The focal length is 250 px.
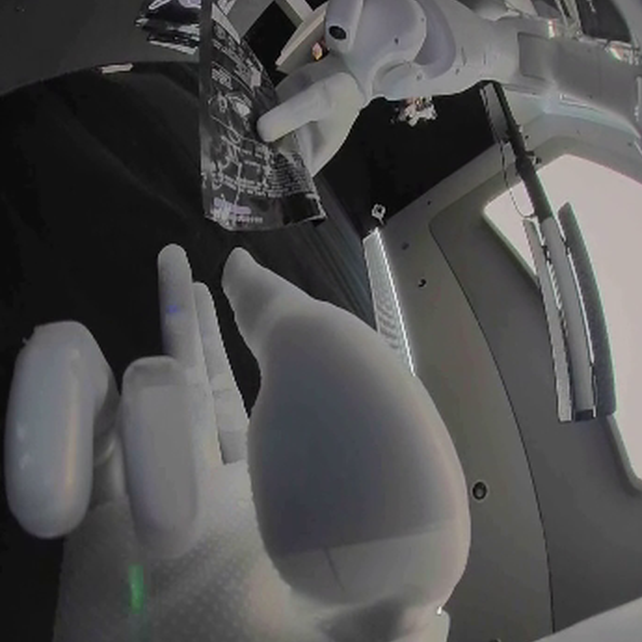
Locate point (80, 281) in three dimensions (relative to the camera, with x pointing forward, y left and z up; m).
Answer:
(0.341, 0.464, 0.075)

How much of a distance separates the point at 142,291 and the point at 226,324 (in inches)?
9.71

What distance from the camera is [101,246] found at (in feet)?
1.314

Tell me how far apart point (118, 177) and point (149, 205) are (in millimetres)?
113

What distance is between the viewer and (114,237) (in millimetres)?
437

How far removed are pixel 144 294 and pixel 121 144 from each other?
16.99 inches

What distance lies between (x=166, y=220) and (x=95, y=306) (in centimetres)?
31.5

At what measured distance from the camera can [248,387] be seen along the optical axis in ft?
2.157

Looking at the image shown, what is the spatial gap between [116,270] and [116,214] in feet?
0.450

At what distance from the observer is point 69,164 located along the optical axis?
363mm

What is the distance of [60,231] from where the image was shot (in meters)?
0.319

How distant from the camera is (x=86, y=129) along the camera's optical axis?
0.423m

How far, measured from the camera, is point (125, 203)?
488 mm

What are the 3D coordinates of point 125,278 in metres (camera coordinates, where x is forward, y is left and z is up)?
(0.437, 0.422, 0.085)

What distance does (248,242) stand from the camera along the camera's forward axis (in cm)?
92.0

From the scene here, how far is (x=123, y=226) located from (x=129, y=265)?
9.5cm

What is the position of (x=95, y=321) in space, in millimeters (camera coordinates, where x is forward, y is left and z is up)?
(350, 424, 9)

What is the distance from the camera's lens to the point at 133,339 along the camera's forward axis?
1.349 ft
